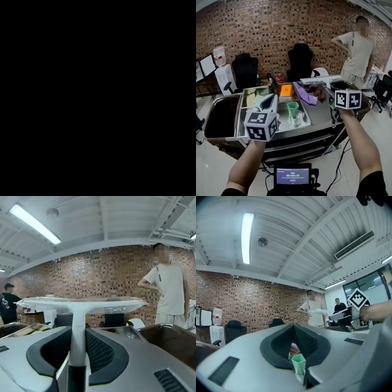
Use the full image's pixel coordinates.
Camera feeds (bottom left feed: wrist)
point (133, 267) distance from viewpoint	223 cm
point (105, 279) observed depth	229 cm
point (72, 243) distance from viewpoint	239 cm
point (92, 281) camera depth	232 cm
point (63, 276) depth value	242 cm
